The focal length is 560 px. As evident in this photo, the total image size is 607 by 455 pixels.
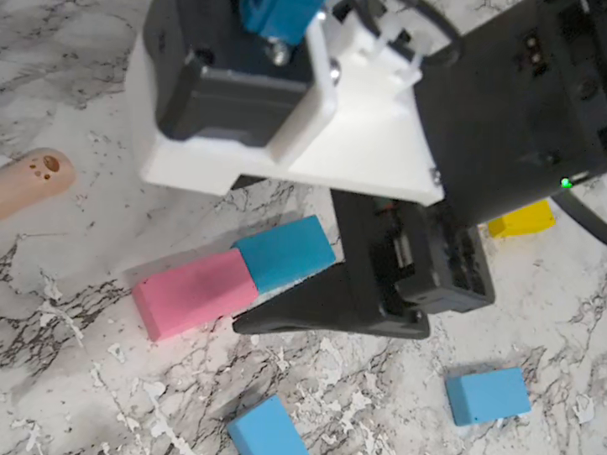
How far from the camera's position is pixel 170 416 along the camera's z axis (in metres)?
0.27

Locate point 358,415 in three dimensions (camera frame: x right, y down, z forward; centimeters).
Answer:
(3.1, 10.5, 32.2)

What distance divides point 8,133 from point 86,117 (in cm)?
4.2

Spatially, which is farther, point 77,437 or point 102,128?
point 102,128

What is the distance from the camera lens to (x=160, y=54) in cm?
15.1

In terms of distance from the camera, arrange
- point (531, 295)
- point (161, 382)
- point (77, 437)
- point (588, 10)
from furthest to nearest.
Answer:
1. point (531, 295)
2. point (161, 382)
3. point (77, 437)
4. point (588, 10)

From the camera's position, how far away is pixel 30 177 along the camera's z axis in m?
0.27

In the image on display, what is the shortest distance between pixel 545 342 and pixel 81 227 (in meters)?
0.34

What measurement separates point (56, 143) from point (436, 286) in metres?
0.21

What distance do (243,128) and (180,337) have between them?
15.7cm

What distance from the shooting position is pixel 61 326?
0.861 ft

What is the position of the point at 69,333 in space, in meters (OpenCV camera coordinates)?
(-0.114, 0.049, 0.263)

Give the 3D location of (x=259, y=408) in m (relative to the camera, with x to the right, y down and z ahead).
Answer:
(-0.023, 0.087, 0.277)

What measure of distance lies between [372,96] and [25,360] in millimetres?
189

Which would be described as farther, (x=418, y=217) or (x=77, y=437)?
(x=77, y=437)

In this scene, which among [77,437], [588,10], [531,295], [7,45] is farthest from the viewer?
[531,295]

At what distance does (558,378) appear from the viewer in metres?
0.42

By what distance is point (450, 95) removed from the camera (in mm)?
179

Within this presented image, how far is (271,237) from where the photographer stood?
326 mm

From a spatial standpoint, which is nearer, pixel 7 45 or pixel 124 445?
pixel 124 445

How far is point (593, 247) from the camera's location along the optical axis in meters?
0.51

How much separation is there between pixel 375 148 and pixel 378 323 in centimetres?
5.8

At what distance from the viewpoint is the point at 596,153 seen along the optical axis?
0.521 ft
